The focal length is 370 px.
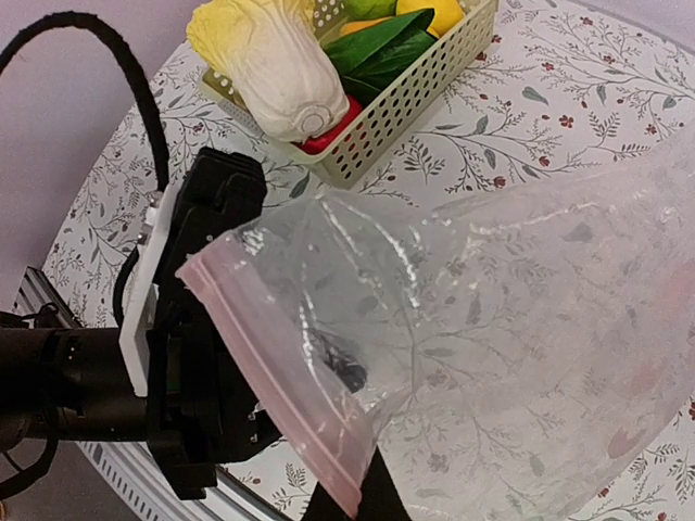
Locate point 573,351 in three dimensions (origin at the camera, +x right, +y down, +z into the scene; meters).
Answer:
(0.190, 0.078, 0.267)

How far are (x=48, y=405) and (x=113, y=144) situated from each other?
52.1 cm

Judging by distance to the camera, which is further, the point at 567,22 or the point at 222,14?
the point at 567,22

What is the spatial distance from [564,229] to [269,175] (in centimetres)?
30.2

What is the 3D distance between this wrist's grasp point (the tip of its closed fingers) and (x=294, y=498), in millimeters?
260

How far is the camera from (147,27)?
0.505 meters

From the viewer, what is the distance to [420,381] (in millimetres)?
291

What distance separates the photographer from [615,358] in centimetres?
25.3

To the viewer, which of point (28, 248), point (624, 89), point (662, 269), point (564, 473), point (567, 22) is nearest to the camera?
point (564, 473)

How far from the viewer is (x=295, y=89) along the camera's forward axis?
0.787 feet

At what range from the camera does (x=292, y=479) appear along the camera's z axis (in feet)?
0.961

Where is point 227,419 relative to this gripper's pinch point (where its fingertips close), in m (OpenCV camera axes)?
(-0.051, 0.013, 0.043)

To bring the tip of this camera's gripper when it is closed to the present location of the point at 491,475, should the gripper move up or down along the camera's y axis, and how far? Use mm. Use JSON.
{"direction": "down", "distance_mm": 127}

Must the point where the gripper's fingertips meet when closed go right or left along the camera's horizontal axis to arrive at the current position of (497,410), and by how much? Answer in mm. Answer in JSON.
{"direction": "right", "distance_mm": 121}

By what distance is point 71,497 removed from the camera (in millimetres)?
341

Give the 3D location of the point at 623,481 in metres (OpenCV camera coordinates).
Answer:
(0.238, 0.193, 0.218)

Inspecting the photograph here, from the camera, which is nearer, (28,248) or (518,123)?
(518,123)

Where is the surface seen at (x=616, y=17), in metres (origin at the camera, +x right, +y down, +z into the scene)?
(0.367, -0.331, 0.340)

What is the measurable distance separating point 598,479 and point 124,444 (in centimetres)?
49.2

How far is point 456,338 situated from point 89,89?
65.1 centimetres

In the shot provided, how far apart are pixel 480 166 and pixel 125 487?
0.534 meters

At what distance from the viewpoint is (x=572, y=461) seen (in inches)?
9.31

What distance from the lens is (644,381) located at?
235 mm

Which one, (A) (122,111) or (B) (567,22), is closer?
(B) (567,22)

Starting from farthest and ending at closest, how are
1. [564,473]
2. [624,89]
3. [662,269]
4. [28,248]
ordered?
[28,248], [624,89], [662,269], [564,473]

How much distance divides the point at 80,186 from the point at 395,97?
562 mm

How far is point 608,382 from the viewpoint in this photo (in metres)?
0.248
